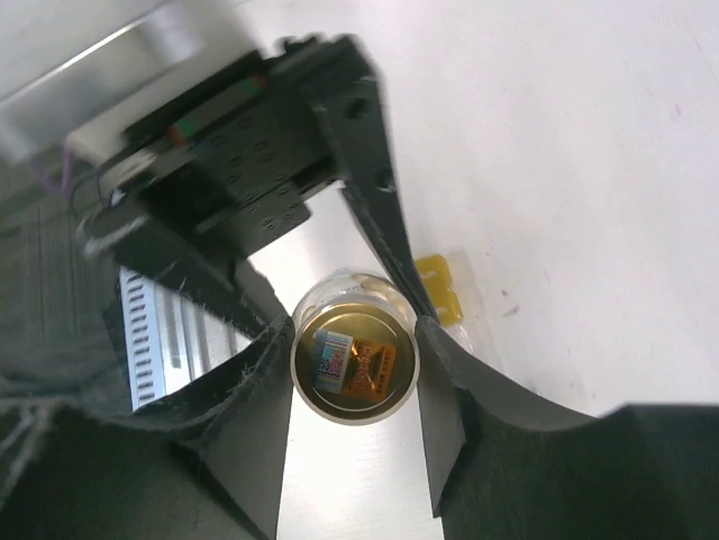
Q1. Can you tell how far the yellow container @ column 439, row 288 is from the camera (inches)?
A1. ~13.7 inches.

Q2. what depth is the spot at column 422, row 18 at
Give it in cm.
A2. ~42.7 centimetres.

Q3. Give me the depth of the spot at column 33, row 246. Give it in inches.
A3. ~60.1 inches.

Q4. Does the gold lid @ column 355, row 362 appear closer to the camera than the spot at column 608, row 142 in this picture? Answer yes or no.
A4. Yes.

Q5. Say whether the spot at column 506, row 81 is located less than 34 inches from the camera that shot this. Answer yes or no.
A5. Yes.

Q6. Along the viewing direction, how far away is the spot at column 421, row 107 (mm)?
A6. ~409 millimetres.

